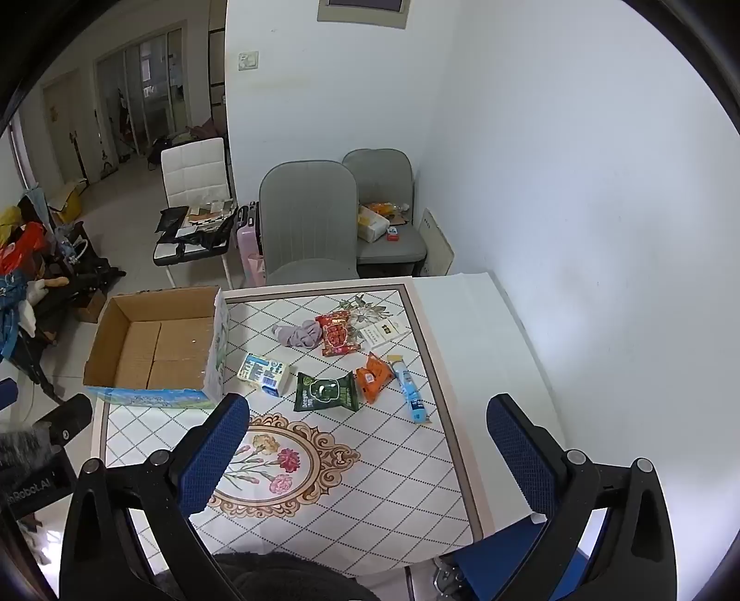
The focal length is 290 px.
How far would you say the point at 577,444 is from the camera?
1.712 ft

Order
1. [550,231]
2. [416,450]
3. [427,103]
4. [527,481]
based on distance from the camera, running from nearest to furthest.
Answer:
[527,481] < [416,450] < [550,231] < [427,103]

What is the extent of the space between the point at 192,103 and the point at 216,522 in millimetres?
4457

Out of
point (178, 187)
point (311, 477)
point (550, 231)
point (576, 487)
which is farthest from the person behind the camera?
point (178, 187)

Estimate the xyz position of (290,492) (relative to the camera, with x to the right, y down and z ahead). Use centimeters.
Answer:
(-14.3, 33.4, 44.5)

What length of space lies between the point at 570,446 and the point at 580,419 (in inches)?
3.30

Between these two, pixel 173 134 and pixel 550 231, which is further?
pixel 173 134

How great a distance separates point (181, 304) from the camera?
596 millimetres

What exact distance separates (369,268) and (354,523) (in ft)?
3.981

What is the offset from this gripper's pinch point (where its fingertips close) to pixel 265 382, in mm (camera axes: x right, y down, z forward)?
(-203, 99, 402)

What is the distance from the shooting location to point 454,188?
1.082m

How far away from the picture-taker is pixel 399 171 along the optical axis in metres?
1.360

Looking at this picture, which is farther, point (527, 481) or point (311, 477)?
point (311, 477)

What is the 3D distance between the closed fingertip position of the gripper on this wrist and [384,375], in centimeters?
45.6

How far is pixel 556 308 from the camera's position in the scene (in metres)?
0.630

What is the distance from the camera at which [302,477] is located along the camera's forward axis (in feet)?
1.534

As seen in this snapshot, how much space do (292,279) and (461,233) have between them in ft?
2.353

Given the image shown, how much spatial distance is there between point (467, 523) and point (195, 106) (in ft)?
15.351

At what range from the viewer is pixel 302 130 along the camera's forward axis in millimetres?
1150

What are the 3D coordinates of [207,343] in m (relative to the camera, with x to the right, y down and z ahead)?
(-0.378, 0.071, 0.600)

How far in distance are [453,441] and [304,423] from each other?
0.313 meters

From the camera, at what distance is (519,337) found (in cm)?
73.6

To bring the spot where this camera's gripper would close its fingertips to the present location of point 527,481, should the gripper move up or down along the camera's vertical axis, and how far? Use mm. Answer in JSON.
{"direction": "down", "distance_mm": 21}

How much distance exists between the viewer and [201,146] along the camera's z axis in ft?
3.792

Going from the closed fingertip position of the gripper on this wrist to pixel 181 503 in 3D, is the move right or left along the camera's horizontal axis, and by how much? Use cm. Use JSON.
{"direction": "left", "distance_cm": 5.5}

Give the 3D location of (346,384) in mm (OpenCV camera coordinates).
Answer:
(-41, 141, 554)

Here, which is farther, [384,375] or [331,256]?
[331,256]
